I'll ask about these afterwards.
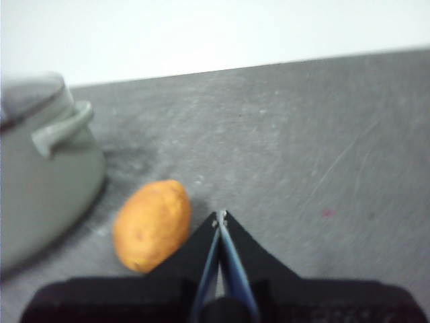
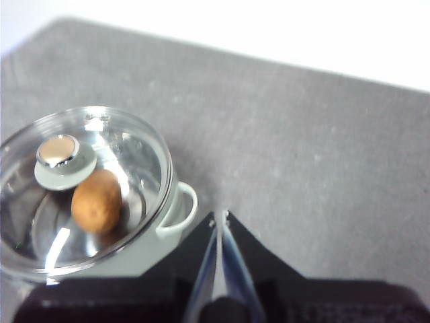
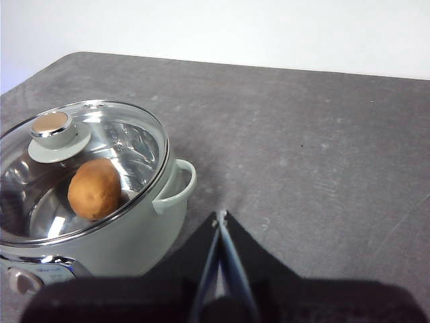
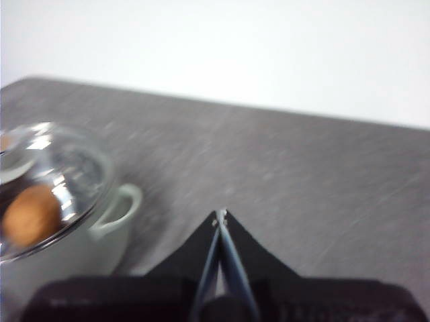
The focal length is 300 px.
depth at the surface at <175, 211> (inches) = 20.4
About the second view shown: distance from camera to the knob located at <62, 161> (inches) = 13.0
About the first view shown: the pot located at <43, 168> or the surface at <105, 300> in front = surface at <105, 300>
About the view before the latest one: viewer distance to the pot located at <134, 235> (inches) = 13.1
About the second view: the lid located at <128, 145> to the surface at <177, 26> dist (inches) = 19.5
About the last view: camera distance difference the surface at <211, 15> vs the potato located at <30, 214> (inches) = 13.3
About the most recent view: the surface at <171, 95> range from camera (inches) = 34.2
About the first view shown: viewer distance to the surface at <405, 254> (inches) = 9.5
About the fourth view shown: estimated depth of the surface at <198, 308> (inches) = 3.1
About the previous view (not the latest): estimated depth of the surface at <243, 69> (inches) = 31.3
